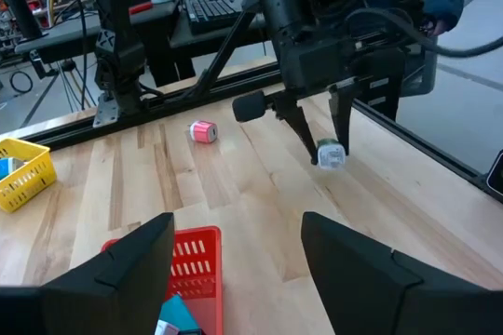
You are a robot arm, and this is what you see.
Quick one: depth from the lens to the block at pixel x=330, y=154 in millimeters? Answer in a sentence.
Its depth is about 335 mm.
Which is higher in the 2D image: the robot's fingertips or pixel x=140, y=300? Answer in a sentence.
In the 2D image, the robot's fingertips appear higher than pixel x=140, y=300.
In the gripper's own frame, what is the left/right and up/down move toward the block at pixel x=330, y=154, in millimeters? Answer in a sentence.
It's 120 mm to the right and 43 mm down in the gripper's frame.
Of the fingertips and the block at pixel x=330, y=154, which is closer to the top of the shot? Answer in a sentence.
The block at pixel x=330, y=154 is closer to the top edge than the fingertips.
